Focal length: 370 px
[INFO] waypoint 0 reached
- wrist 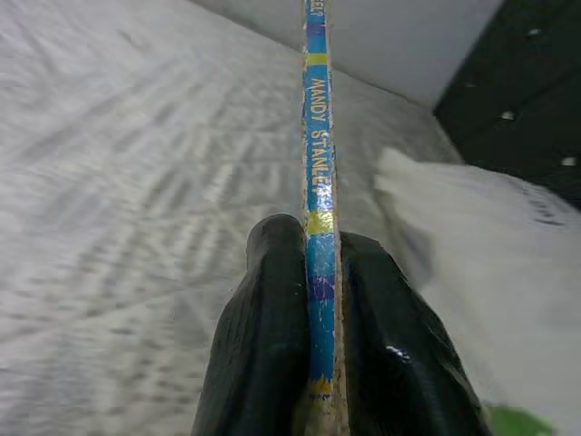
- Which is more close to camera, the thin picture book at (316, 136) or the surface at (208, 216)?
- the thin picture book at (316, 136)
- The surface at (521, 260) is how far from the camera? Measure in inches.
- 15.4 inches
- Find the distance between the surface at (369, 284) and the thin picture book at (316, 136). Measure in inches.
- 1.8 inches
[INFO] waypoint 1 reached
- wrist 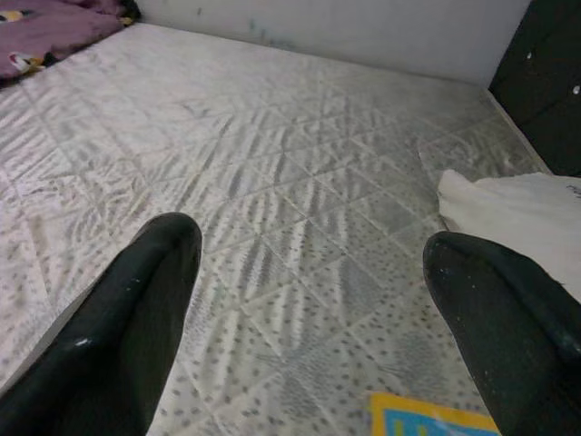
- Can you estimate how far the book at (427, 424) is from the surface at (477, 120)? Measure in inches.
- 35.7 inches
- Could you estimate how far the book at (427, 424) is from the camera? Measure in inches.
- 16.0 inches
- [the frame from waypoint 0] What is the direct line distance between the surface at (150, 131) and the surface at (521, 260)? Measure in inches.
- 20.1 inches
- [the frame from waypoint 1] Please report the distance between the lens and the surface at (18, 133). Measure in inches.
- 27.9 inches
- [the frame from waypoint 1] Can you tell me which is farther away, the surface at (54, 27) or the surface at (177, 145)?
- the surface at (54, 27)
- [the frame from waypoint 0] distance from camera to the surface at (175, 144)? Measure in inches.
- 21.5 inches
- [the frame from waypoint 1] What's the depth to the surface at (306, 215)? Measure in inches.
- 25.2 inches
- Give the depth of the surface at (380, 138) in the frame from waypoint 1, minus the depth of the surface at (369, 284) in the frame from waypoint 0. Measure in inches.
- 32.6 inches
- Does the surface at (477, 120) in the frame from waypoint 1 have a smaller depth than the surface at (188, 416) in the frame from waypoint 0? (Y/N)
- N
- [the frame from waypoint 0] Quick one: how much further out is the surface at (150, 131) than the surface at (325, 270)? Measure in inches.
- 18.4 inches
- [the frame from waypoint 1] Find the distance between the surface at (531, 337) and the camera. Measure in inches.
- 2.5 inches
